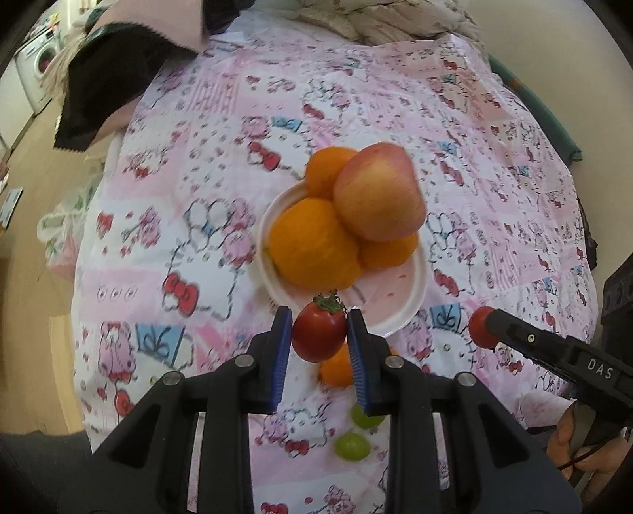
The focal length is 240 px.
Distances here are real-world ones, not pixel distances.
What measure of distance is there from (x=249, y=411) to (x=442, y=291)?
29.6 centimetres

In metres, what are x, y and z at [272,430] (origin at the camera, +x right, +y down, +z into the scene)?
(-0.042, 0.163, 0.178)

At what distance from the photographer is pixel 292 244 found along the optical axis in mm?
202

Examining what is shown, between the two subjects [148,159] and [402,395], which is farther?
[148,159]

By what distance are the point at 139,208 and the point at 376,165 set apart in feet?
0.861

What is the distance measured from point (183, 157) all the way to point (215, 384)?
30.4 cm

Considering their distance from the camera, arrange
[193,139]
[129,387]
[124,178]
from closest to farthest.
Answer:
[129,387]
[124,178]
[193,139]

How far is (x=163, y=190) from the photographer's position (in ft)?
0.809

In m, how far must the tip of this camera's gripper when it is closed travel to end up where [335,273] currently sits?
0.086

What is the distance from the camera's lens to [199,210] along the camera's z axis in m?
0.251

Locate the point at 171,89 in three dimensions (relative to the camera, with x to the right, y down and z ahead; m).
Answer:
(-0.258, -0.288, 0.297)

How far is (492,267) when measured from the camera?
1.069 feet

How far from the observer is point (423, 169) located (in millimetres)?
379

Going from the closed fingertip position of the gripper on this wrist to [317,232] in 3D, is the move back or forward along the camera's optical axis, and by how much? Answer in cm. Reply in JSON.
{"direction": "forward", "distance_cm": 6.9}

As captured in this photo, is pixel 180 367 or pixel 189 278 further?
pixel 189 278

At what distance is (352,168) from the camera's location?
180 mm

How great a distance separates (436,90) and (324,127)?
19.20 inches

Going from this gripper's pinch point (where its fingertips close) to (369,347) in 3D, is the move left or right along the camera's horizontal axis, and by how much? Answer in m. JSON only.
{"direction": "right", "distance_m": 0.020}

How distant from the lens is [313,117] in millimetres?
374

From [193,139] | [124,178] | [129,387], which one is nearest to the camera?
[129,387]

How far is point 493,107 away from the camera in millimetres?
476

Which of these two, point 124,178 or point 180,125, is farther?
point 180,125

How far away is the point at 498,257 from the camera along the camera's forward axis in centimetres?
33.3

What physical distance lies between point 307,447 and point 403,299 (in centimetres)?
19.0

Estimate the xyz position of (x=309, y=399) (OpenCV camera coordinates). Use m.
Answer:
(-0.008, 0.140, 0.203)

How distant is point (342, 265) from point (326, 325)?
106 mm

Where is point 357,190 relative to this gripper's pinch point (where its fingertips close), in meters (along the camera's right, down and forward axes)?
(0.029, -0.081, 0.041)
